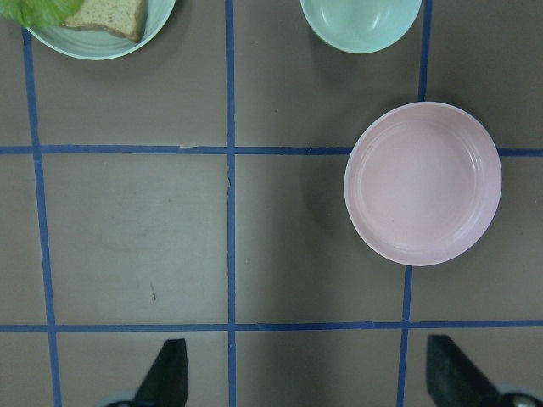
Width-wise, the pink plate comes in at 20 cm.
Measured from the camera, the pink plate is 51 cm away.
